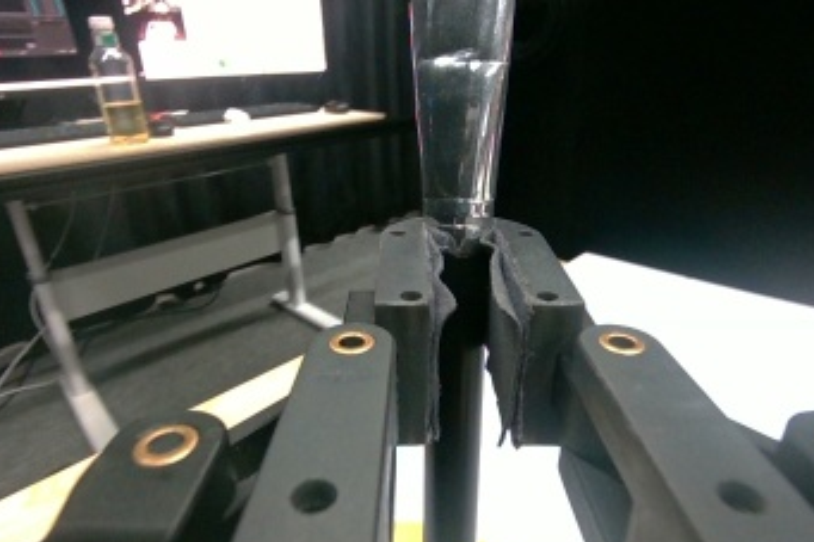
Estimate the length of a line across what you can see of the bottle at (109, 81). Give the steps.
Real size ≈ 7.5 cm
Edges: (96, 85), (133, 76)
Size in the image = √((133 - 96)² + (85 - 76)²) = 38 px
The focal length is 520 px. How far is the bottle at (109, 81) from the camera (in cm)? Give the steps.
Distance from the camera = focal length × real size / size in the image = 520 × 7.5 / 38 = 102.6 cm
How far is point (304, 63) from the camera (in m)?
1.727
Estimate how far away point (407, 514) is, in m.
0.303
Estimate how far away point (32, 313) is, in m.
1.457
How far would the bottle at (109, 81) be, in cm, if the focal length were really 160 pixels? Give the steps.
Distance from the camera = focal length × real size / size in the image = 160 × 7.5 / 38 = 31.6 cm
